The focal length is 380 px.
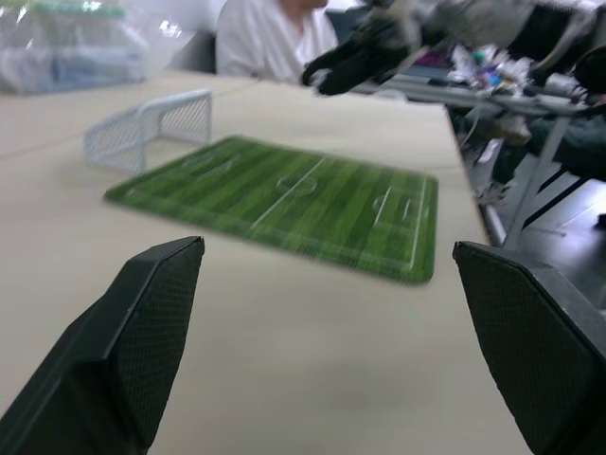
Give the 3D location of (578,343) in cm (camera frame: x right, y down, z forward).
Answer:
(4.4, 1.8, 5.9)

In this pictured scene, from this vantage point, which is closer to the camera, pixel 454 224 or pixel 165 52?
pixel 454 224

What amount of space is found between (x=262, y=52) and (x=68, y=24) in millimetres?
624

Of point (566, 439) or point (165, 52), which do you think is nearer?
point (566, 439)

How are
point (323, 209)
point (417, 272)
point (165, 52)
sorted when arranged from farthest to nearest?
point (165, 52), point (323, 209), point (417, 272)

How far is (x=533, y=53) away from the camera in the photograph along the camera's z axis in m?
0.35

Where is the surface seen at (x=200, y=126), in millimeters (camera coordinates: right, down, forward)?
(-118, -118, 428)

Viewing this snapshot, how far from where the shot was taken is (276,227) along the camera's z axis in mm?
249

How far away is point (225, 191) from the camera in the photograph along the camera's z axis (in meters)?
0.29

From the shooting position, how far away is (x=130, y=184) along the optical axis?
0.28 metres

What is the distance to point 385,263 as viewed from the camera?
0.724ft

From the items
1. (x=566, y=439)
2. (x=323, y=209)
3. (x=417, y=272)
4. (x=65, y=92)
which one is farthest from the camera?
(x=65, y=92)

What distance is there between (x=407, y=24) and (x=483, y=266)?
0.31 meters

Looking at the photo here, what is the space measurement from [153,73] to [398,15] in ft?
1.70

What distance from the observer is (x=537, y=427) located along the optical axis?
0.07 m

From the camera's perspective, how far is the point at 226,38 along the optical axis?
1.06m

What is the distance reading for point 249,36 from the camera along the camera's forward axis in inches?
41.11

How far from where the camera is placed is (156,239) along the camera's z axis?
0.742 ft

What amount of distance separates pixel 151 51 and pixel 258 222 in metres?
0.56

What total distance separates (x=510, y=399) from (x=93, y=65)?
0.68m

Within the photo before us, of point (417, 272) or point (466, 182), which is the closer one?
point (417, 272)

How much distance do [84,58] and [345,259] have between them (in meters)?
0.56

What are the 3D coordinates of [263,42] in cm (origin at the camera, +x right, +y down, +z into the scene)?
(-11.2, -53.9, 106.8)
